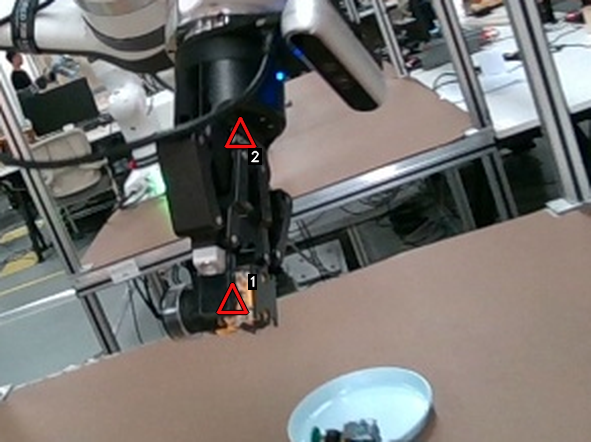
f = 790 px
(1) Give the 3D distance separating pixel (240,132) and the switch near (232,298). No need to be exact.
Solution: About 11 centimeters, straight-line.
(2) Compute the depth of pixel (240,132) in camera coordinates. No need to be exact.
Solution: About 51 centimeters from the camera.
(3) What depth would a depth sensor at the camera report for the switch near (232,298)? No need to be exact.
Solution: 50 centimeters or so.
